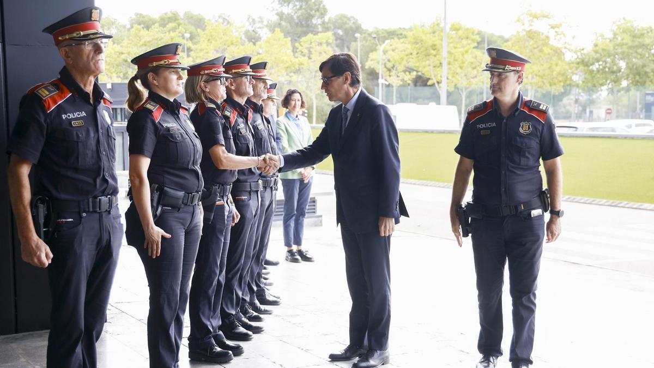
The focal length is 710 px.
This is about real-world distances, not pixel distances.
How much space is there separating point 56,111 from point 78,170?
1.00 feet

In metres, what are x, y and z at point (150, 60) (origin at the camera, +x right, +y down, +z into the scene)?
(-0.96, -0.67, 3.88)

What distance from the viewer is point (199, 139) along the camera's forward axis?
159 inches

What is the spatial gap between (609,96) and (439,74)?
45.9ft

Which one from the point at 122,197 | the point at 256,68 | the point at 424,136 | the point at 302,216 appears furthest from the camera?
the point at 424,136

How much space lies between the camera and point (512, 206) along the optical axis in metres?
4.27

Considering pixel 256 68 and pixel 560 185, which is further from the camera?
pixel 256 68

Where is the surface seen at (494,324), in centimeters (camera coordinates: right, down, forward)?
(105, 89, 448)

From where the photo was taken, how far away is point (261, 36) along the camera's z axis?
2092 inches

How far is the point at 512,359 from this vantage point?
4.34 metres

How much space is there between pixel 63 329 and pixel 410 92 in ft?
127

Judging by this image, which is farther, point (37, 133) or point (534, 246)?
point (534, 246)

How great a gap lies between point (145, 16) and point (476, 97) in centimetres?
1919

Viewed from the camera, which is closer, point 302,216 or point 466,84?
point 302,216

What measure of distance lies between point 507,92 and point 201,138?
6.39 feet

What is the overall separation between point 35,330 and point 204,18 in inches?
1760

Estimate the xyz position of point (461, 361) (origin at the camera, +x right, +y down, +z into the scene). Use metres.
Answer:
(0.87, 1.16, 4.62)

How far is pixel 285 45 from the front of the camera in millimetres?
45812

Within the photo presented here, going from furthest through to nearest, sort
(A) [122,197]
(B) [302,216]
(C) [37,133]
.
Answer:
(A) [122,197], (B) [302,216], (C) [37,133]

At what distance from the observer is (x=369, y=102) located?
454 centimetres

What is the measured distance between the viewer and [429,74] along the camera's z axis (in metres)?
44.5

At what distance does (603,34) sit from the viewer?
35.7 m

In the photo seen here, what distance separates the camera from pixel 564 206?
43.9ft
